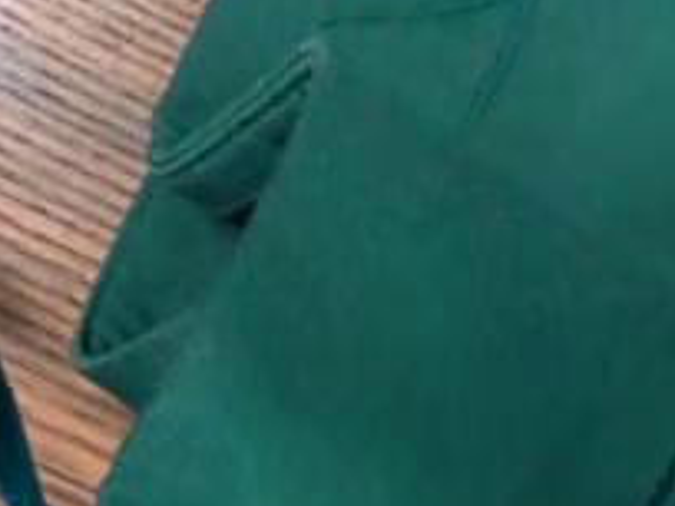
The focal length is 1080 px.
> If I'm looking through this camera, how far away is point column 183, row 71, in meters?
0.145 meters from the camera.
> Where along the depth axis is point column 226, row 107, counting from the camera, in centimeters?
Approximately 14.4 centimeters.
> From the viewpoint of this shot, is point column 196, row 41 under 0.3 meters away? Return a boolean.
True
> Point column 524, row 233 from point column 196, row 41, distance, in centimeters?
I'd say 5.0 centimeters.
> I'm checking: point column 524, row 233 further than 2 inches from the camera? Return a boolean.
True
